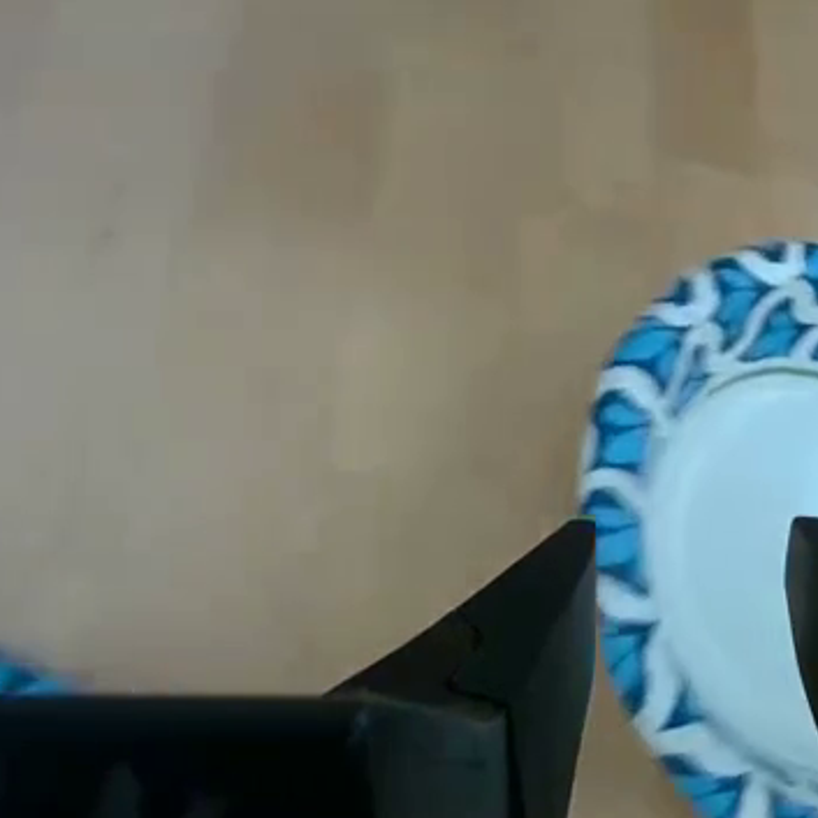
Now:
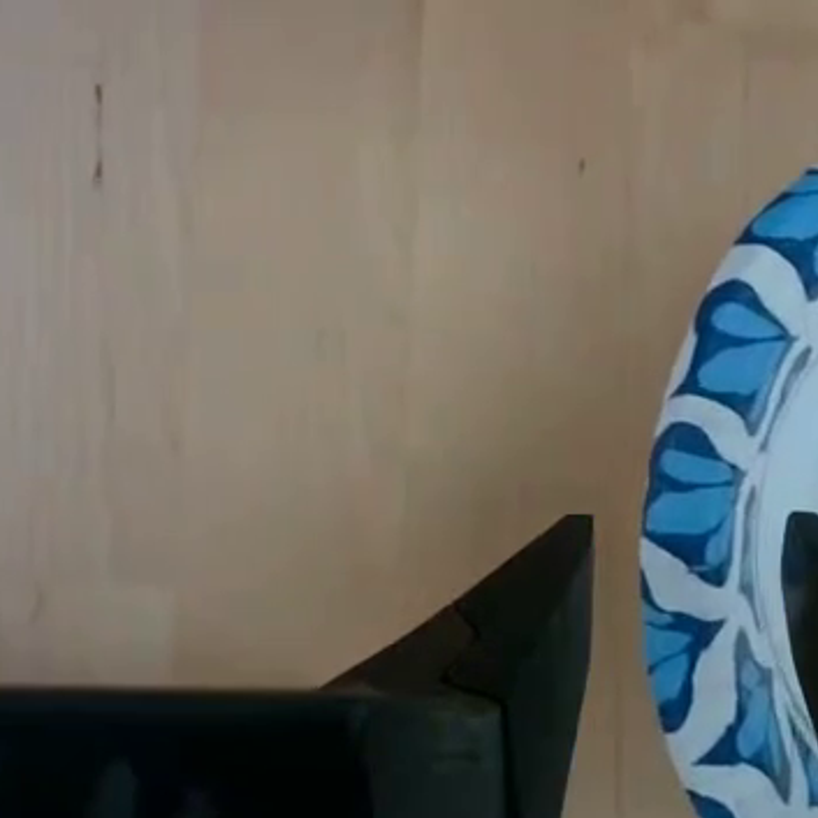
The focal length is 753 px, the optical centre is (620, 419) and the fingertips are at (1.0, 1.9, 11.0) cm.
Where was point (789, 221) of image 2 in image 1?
[639, 349]
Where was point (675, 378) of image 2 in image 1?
[585, 458]
